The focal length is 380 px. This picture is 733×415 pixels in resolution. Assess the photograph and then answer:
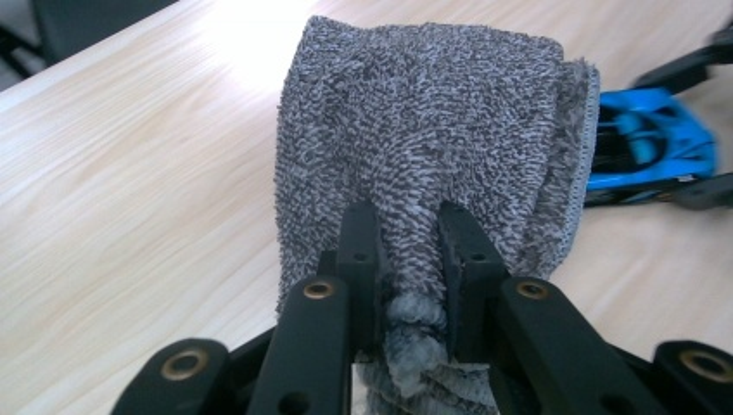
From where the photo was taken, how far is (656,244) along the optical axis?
20.4 cm

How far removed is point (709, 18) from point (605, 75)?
100 mm

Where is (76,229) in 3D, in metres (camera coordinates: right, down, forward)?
(-0.175, 0.013, 0.225)

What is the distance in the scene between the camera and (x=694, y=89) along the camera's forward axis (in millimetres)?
247

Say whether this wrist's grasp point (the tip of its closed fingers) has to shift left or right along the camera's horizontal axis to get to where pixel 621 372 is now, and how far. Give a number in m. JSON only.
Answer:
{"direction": "right", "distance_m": 0.025}

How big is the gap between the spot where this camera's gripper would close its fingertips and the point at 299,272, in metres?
0.038

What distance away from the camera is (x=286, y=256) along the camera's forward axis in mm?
133

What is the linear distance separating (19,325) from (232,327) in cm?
11.7

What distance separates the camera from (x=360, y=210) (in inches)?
3.91

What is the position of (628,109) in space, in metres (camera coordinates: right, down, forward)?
(0.150, -0.056, 0.214)

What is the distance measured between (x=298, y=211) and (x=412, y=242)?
5.6 cm

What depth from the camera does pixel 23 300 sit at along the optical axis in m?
0.208

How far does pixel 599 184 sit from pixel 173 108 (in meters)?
0.271

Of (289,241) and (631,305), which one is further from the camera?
(631,305)

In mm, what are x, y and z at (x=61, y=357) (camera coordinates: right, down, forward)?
(-159, 78, 194)

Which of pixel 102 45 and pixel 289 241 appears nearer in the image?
pixel 289 241

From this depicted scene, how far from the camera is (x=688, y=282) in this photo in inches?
7.66

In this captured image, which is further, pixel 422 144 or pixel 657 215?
pixel 657 215

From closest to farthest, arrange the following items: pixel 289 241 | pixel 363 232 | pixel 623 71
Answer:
pixel 363 232, pixel 289 241, pixel 623 71

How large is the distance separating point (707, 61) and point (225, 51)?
31.1 centimetres

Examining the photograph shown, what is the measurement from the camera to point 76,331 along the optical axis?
0.199 m

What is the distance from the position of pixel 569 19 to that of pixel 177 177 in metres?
0.301

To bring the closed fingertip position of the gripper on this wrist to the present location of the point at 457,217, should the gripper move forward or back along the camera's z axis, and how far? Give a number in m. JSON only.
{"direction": "back", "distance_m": 0.020}

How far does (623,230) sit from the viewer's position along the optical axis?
20.8 centimetres

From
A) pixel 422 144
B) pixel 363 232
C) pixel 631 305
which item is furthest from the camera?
pixel 631 305

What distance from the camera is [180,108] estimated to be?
0.857 feet

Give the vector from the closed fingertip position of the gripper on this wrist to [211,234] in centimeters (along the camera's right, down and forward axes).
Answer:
(-10.0, 0.8, 10.5)
